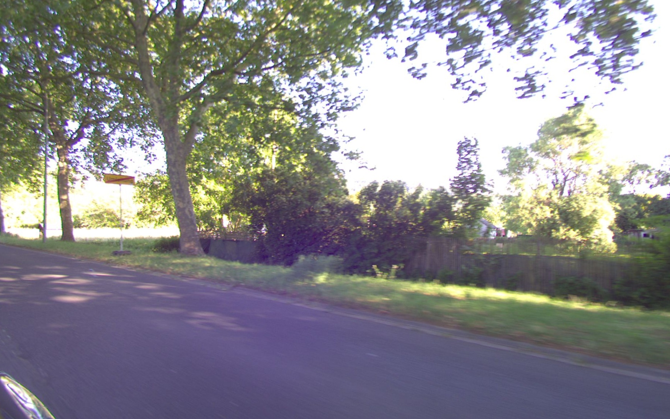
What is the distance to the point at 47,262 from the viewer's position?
509 inches

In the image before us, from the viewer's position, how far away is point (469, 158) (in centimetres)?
1449

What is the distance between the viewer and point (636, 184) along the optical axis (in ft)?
159

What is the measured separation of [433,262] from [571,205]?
27737 millimetres

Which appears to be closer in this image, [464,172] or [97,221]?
[464,172]

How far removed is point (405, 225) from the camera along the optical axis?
50.1ft

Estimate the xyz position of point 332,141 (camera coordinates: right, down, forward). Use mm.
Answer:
(-91, -2254, 13047)

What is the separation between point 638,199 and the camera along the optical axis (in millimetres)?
45251

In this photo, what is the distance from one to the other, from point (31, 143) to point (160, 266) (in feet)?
88.9

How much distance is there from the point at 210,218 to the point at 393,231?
12.0 metres

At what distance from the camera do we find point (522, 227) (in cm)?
3787

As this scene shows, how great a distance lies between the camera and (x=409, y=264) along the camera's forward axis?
1509 cm

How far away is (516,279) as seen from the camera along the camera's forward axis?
489 inches

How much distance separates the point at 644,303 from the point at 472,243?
16.6 feet

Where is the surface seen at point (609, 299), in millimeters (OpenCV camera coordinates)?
(7443, 2366, 10340)

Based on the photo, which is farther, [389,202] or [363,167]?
[389,202]

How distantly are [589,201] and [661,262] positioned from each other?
98.1ft

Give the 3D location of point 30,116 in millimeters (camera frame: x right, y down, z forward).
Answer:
(-22263, -6581, 27962)

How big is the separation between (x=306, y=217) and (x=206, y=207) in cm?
882

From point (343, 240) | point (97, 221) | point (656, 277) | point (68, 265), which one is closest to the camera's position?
point (656, 277)

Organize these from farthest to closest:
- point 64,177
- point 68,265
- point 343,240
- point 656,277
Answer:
point 64,177, point 343,240, point 68,265, point 656,277

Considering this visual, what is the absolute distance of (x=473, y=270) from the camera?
516 inches

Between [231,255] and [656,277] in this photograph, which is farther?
[231,255]
